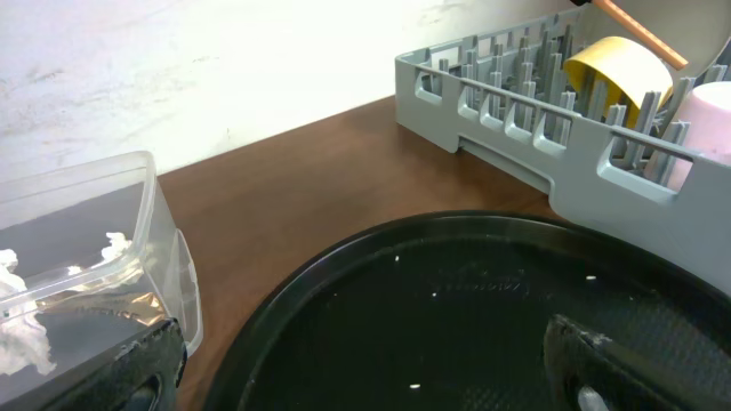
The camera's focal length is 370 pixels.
Measured against the claw, the yellow bowl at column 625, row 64 lies right.
In the plane normal to the approach direction, the tool must move to align with the pink cup by 28.0 cm to the right and 1.1 cm up.
Projected onto the approach axis, the distance from the fingertips to the pink cup comes to 23.9 cm.
In this camera frame, the fingers aim at the yellow bowl once they move up.
Along the tool axis, the yellow bowl sits beyond the tool tip by 35.0 cm.
